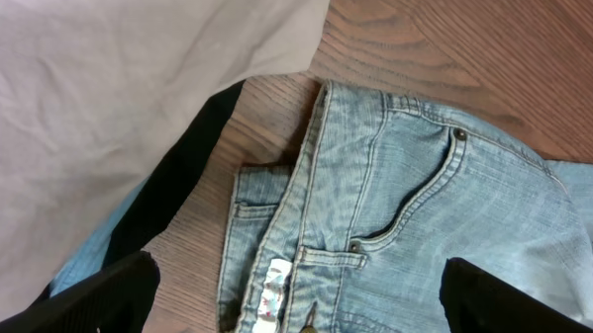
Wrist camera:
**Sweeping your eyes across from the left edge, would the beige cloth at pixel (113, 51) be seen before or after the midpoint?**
Before

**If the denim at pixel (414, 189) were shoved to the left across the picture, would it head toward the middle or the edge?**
The middle

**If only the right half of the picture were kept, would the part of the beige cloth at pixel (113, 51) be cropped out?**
Yes

